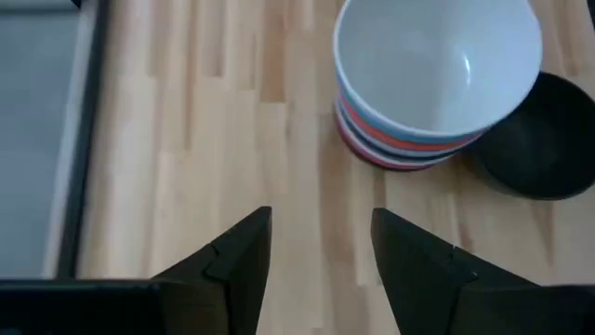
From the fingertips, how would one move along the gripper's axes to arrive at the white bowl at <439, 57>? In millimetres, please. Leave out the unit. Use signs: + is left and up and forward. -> -119, +59, +201
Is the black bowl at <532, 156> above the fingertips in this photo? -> yes
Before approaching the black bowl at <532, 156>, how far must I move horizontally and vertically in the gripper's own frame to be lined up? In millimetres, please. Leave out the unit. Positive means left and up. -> -289, -60
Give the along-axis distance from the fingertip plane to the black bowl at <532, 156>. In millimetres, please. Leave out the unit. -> 271
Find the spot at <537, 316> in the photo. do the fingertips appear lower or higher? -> higher
